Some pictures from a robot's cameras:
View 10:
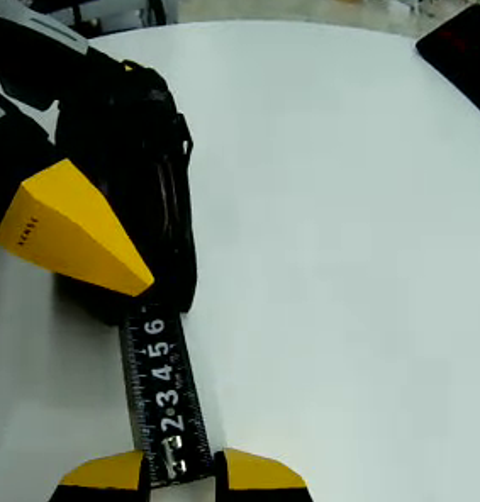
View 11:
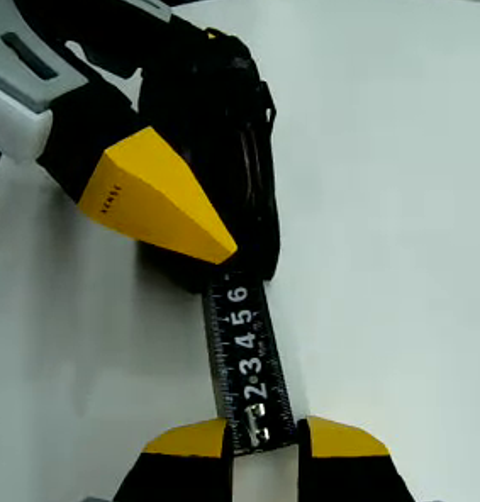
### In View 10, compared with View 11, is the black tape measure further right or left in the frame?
Left.

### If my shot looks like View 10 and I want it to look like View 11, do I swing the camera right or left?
Left.

